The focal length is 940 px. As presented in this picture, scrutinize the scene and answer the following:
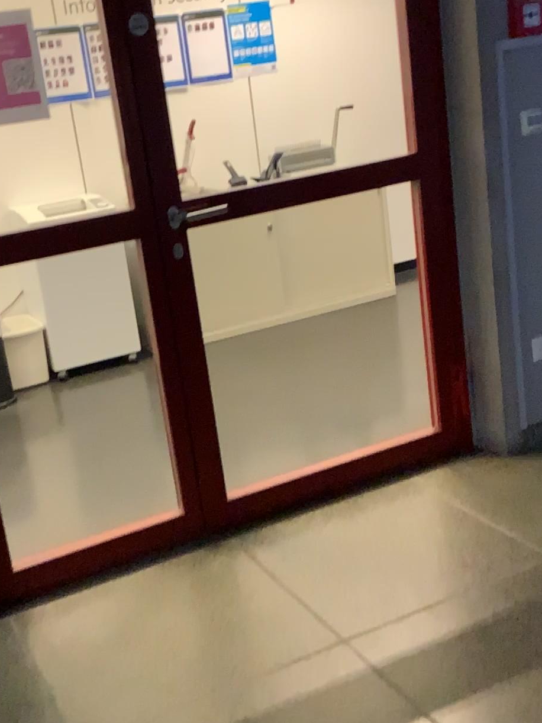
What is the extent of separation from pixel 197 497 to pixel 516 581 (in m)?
0.99

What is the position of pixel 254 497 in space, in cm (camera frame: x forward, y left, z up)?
(311, 5, -45)

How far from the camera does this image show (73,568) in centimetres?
289

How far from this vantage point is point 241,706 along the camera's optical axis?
227 cm

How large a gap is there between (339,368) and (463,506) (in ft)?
5.39

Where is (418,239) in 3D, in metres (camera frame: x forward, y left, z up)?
(3.29, -0.51, 0.42)

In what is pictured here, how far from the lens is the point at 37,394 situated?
4.85 m

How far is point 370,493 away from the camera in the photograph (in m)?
3.28

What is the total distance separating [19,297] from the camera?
4815 millimetres

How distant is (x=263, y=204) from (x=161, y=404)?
759 millimetres

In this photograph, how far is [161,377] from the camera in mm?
2867

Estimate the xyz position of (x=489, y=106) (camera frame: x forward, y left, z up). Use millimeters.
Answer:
(3106, -719, 839)

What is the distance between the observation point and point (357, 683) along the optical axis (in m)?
2.30

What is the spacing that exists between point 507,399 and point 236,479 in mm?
1010

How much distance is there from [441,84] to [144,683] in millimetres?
2064

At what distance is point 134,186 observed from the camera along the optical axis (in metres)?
2.76

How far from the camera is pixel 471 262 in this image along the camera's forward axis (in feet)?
10.6

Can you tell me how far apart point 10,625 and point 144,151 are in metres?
1.44
